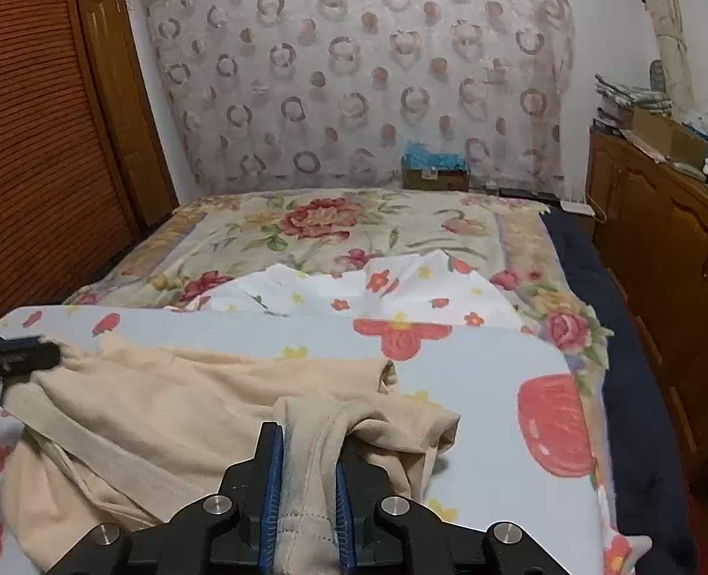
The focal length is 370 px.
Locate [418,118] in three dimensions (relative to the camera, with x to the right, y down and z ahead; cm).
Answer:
(33.5, -84.8, 169.3)

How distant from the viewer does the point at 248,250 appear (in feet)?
3.256

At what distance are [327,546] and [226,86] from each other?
2.110m

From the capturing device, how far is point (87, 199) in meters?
0.964

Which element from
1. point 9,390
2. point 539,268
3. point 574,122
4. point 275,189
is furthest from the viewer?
point 275,189

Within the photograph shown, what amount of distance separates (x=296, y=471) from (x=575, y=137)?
2.052m

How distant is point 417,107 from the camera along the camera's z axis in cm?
166.4

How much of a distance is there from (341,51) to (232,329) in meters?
1.758

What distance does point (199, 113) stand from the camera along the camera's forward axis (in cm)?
181.4

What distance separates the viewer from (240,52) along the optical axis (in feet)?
5.227

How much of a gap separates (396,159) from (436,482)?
183.8cm

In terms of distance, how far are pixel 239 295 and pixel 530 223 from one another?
0.876 metres

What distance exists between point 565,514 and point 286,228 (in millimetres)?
1045

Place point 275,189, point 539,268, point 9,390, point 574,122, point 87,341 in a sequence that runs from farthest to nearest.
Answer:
point 275,189 → point 574,122 → point 539,268 → point 87,341 → point 9,390

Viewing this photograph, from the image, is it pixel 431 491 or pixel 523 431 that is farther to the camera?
pixel 523 431

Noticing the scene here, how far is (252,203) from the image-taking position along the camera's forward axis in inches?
50.78

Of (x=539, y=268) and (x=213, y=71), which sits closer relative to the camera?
(x=539, y=268)

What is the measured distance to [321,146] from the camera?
1.853 meters

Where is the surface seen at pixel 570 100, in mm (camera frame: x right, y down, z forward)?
(1098, -970, 1446)

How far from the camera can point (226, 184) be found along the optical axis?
2055 millimetres

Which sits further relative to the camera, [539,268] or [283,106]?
[283,106]

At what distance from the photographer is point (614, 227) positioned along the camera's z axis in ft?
4.578

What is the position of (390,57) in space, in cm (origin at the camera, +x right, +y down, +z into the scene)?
(21.0, -112.4, 154.6)
